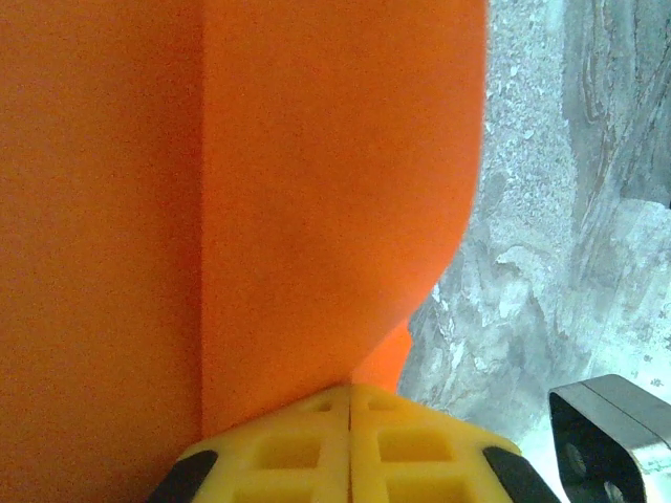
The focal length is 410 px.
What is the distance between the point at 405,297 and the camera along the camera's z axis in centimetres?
9.6

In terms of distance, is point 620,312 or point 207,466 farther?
point 620,312

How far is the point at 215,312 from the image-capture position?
0.06m

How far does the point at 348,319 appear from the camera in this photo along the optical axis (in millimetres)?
83

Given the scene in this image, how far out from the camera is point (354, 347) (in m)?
0.09

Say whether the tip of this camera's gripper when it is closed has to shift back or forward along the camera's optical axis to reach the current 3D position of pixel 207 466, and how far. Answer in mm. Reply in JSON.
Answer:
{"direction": "back", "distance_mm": 34}

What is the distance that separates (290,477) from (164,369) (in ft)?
0.08

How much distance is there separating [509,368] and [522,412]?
4.6 centimetres

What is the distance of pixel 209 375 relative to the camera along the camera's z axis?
0.214 feet

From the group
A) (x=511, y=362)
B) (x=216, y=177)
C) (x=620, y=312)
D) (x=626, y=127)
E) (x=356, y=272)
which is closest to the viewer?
(x=216, y=177)

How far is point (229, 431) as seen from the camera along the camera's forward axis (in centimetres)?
7.0

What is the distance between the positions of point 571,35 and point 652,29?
9.5 centimetres

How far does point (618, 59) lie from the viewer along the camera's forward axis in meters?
0.16

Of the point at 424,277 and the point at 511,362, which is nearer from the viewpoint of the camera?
the point at 424,277

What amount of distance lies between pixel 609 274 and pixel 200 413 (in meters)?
0.26

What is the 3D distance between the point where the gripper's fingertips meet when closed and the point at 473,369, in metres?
0.07

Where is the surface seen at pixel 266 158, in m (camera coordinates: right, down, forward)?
(-0.011, -0.014, 0.062)

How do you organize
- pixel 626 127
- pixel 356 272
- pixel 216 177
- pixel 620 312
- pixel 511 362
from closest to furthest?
1. pixel 216 177
2. pixel 356 272
3. pixel 511 362
4. pixel 626 127
5. pixel 620 312

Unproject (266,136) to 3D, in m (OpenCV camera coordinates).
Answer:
(-0.011, -0.017, 0.061)

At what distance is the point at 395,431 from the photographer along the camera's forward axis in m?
0.07

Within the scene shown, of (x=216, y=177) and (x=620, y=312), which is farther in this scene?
(x=620, y=312)

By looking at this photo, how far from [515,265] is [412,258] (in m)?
0.07

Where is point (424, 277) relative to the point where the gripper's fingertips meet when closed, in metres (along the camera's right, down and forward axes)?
(0.019, -0.029, 0.008)

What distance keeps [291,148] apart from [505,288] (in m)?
0.10

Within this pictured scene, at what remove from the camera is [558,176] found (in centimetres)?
15.1

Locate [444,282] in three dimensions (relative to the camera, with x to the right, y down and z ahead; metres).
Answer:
(0.028, 0.008, 0.112)

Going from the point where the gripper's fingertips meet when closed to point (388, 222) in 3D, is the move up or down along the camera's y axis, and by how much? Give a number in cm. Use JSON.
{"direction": "up", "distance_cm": 4.1}
